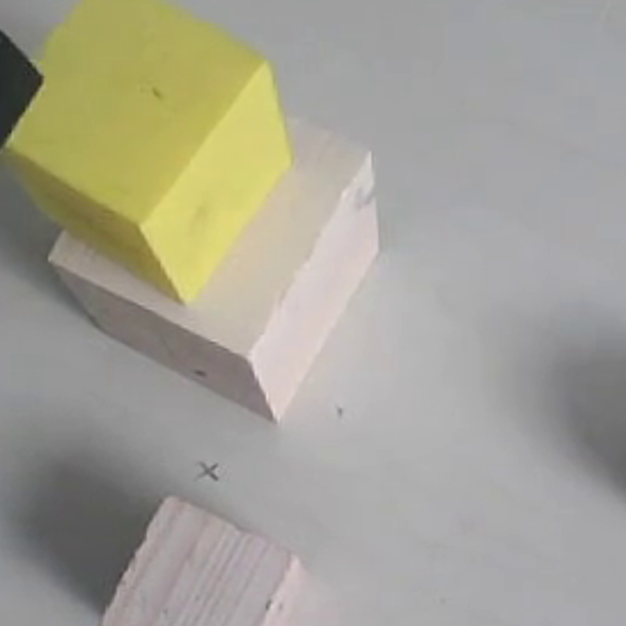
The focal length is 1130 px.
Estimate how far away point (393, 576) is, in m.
0.408
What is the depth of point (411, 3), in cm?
46.9
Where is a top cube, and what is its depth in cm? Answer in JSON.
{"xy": [150, 143], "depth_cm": 30.8}
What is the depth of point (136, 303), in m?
0.367
